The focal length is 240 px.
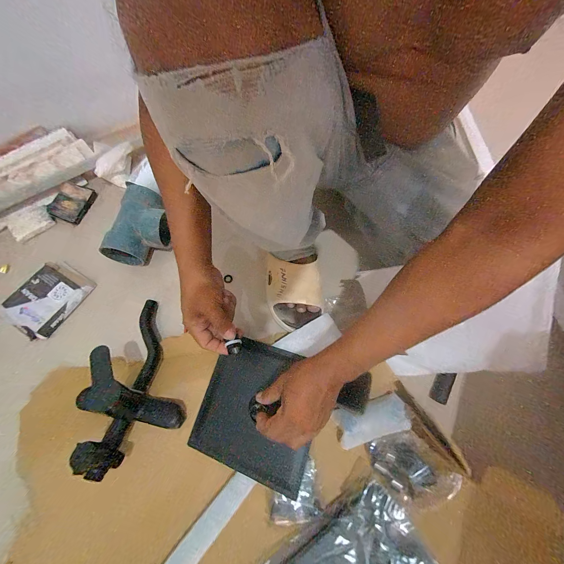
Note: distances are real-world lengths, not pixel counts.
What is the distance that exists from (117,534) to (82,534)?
4.5 cm

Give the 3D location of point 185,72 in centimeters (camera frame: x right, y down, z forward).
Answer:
(-5.1, -11.0, 12.6)

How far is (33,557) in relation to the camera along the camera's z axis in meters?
0.315

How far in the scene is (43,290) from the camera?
0.487 metres

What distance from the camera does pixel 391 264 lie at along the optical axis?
407 mm

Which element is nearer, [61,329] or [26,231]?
[61,329]

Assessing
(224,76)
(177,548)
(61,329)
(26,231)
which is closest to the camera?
(224,76)

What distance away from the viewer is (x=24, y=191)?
57.0 cm

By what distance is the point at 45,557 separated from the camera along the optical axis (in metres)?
0.320

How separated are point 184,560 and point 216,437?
0.486ft

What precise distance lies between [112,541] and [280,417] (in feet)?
1.060

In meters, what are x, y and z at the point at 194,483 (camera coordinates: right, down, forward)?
(-0.141, 0.322, 0.385)

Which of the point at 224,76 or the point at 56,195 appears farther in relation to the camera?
the point at 56,195

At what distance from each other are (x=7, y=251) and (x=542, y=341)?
1023 millimetres

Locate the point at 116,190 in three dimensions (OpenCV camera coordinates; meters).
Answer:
(-0.449, -0.248, 0.649)

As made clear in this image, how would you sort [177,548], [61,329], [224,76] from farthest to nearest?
1. [61,329]
2. [177,548]
3. [224,76]

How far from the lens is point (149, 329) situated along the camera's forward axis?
0.466 m

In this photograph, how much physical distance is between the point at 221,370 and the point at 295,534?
261 mm

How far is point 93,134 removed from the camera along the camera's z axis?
0.635 m

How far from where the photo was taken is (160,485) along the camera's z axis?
38.0cm

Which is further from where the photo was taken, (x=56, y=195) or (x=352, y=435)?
(x=56, y=195)

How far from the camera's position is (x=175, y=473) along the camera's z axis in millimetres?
386

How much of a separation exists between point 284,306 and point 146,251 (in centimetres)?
31.8
